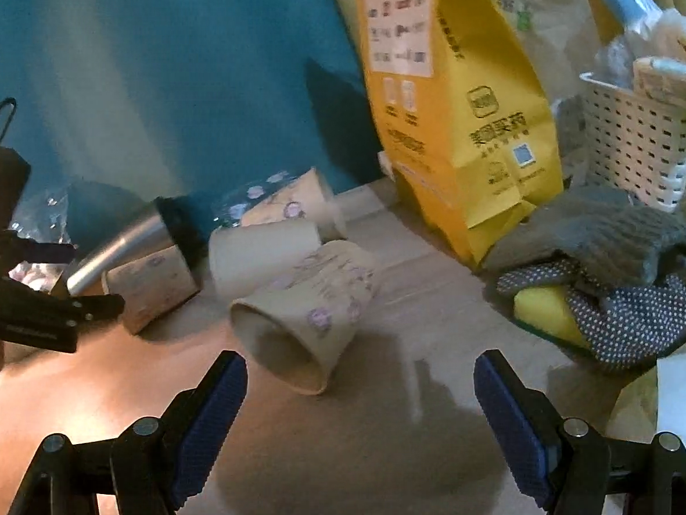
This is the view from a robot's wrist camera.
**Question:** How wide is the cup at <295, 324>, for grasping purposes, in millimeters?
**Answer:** 56 millimeters

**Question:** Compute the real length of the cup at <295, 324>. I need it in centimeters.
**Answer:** 9.5 centimeters

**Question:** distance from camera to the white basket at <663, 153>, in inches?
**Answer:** 5.9 inches

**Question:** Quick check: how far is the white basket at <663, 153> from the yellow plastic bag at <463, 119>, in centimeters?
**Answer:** 12.9 centimeters

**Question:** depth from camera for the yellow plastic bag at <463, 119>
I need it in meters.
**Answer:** 0.195 meters

